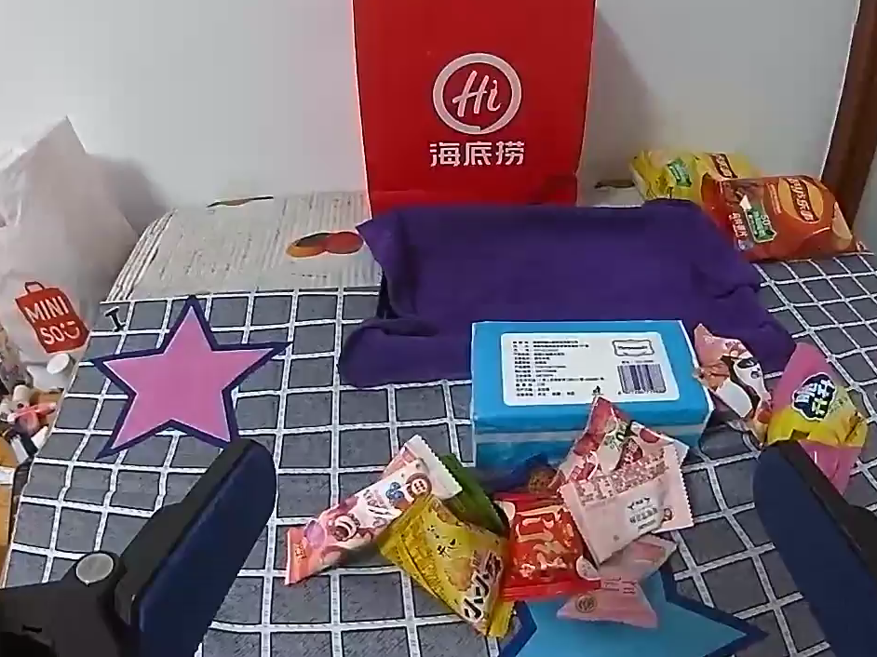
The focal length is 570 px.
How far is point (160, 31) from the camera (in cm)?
51.9
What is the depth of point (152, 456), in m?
0.344
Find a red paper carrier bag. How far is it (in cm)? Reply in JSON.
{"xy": [471, 60], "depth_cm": 50.5}
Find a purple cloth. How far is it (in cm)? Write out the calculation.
Position in the image: (456, 266)
Opposite edges: (381, 296), (760, 283)
Size in pixels = √((760 - 381)² + (296 - 283)²) = 379 px
Actual size ≈ 34.1 cm
Depth = focal length · actual size / size in pixels = 570 · 34.1 / 379 = 51.3 cm
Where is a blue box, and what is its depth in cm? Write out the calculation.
Position in the image: (538, 375)
Opposite edges: (472, 396), (706, 393)
Size in pixels = √((706 - 472)² + (396 - 393)²) = 234 px
Actual size ≈ 15.4 cm
Depth = focal length · actual size / size in pixels = 570 · 15.4 / 234 = 37.5 cm
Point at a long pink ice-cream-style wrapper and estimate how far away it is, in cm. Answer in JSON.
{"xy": [347, 527], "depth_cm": 28.9}
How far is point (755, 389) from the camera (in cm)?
36.7
